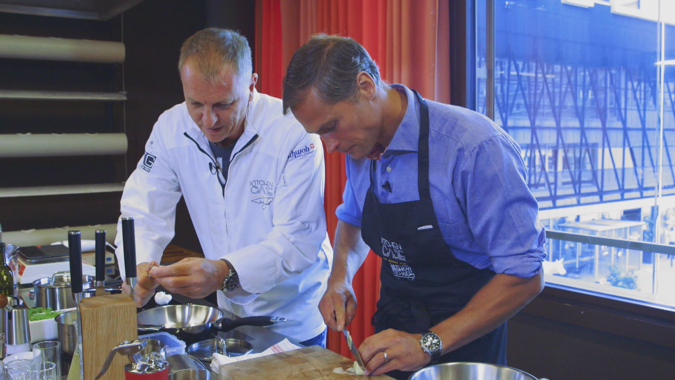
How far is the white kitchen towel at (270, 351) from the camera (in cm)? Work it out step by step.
Edge pixels: (209, 365), (289, 340)
True size parallel to the image plane ≈ 19.8 cm
Apparent size = √((289 − 209)² + (365 − 340)²) = 84 px
Focal length ≈ 570 px
Distance = focal length × true size ÷ apparent size = 570 × 19.8 ÷ 84 = 134.4 cm
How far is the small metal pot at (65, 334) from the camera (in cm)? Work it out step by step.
Edge pixels: (69, 311), (68, 353)
True size parallel to the image plane ≈ 11.0 cm
Apparent size = √((69 − 68)² + (353 − 311)²) = 42 px
Distance = focal length × true size ÷ apparent size = 570 × 11.0 ÷ 42 = 149.3 cm
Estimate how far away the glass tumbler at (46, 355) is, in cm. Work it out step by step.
Edge pixels: (57, 340), (57, 379)
True size parallel to the image plane ≈ 8.9 cm
Apparent size = 379 − 340 = 39 px
Distance = focal length × true size ÷ apparent size = 570 × 8.9 ÷ 39 = 130.1 cm
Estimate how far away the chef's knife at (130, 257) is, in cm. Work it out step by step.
Edge pixels: (128, 216), (132, 298)
True size parallel to the image plane ≈ 15.7 cm
Apparent size = √((132 − 128)² + (298 − 216)²) = 82 px
Distance = focal length × true size ÷ apparent size = 570 × 15.7 ÷ 82 = 109.1 cm
